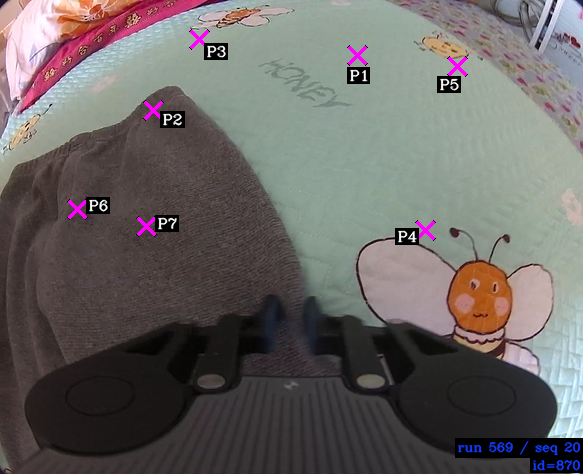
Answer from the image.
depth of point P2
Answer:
22.4 centimeters
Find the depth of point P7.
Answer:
15.3 centimeters
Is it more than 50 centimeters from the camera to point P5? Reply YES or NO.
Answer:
NO
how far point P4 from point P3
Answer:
43.7 centimeters
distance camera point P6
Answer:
15.3 centimeters
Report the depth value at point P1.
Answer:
29.5 centimeters
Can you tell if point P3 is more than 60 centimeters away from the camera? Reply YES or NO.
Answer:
NO
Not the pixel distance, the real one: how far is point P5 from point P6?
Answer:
50.4 centimeters
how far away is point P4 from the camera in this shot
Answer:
18.3 centimeters
